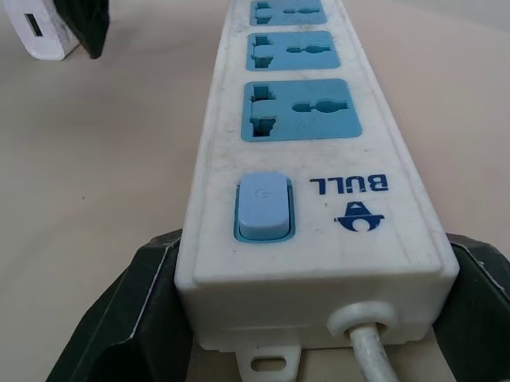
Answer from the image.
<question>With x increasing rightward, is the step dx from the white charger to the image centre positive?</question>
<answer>Yes</answer>
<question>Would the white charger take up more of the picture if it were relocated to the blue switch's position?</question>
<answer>Yes</answer>
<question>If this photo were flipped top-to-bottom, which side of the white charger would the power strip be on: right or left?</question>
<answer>Right</answer>
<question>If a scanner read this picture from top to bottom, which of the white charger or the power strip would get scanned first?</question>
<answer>The white charger</answer>
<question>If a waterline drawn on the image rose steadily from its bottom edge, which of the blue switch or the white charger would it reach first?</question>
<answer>The blue switch</answer>
